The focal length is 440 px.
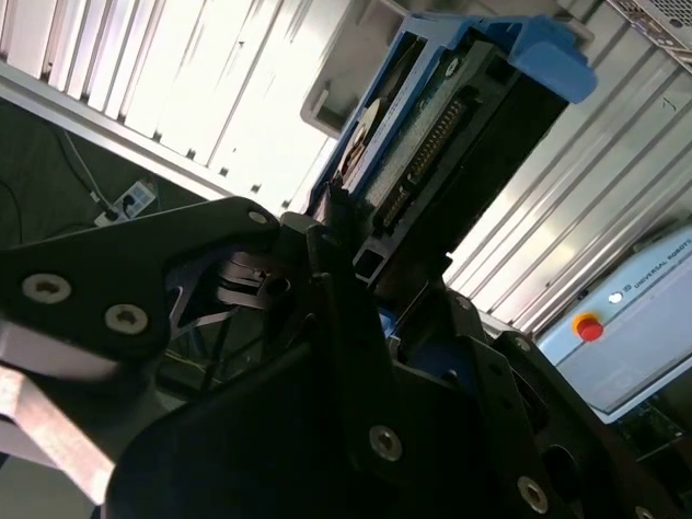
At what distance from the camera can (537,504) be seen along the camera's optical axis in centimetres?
6.8

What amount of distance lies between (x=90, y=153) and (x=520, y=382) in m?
1.52

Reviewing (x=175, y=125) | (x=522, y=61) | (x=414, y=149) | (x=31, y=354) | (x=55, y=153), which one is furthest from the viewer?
(x=55, y=153)

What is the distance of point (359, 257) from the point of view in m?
0.13

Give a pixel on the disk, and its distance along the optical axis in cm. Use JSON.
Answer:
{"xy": [434, 140], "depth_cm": 11.5}

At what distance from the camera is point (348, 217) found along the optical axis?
144mm

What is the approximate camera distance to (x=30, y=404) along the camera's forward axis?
64 millimetres

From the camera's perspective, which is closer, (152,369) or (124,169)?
(152,369)

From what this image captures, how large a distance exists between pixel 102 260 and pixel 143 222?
16 mm

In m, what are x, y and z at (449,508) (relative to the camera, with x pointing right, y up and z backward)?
(0.016, -0.038, -0.066)

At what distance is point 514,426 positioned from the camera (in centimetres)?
8.2

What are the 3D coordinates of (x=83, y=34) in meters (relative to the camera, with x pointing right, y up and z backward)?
(-0.260, 0.223, -0.424)

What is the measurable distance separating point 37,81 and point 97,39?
0.08m

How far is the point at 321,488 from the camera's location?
6.1cm

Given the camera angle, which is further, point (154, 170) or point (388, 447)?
point (154, 170)

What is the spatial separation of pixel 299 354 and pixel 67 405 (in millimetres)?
38

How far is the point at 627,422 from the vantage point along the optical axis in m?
1.93

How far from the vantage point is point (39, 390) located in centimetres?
6.2
